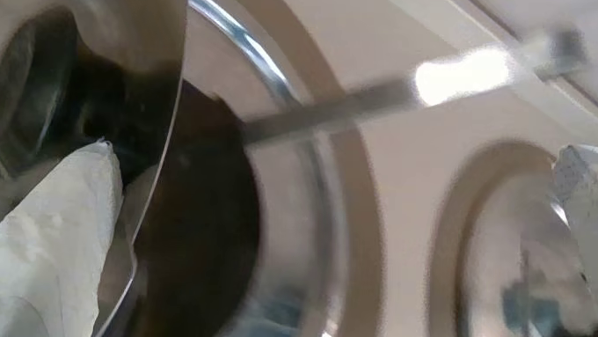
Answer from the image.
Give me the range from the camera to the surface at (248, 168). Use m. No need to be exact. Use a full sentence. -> The surface at (248, 168) is at a depth of 0.29 meters.
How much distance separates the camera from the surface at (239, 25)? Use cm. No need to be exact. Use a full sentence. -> The estimated depth of the surface at (239, 25) from the camera is 30 centimeters.
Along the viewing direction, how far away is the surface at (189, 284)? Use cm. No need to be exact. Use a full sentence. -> The depth of the surface at (189, 284) is 25 centimeters.
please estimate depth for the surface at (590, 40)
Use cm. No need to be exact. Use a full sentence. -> The surface at (590, 40) has a depth from the camera of 46 centimeters.
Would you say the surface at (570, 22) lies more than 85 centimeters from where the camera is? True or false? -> false
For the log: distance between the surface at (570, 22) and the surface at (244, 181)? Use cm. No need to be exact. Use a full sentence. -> As the crow flies, the surface at (570, 22) to the surface at (244, 181) is 30 centimeters.
